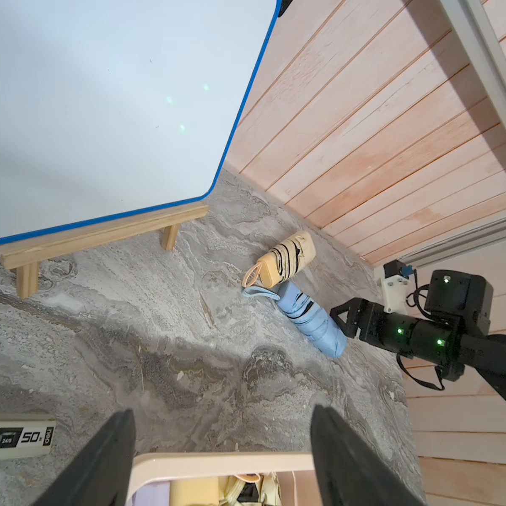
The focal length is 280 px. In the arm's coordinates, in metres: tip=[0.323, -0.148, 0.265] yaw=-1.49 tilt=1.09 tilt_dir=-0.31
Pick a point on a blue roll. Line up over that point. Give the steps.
Blue roll: at (308, 319)
Going straight down, the gripper lands at: (68, 421)
Gap right in the picture ≈ 0.335 m
Gap up in the picture ≈ 0.144 m
Picture right, in the arm's axes = (cos(yaw), sin(yaw)) = (cos(-1.49), sin(-1.49)) = (0.081, -0.997)
Picture up, in the arm's axes = (-sin(yaw), cos(yaw)) = (0.997, 0.081)
Move = gap right × picture right + gap up × picture up = 0.335 × (0.081, -0.997) + 0.144 × (0.997, 0.081) = (0.171, -0.322) m
Goal = tip + move = (0.323, -0.148) + (0.171, -0.322) = (0.494, -0.470) m
Length of the move = √(0.171² + (-0.322)²) = 0.365 m
Lined up already (within 0.02 m)? 0.365 ≥ 0.02, so no
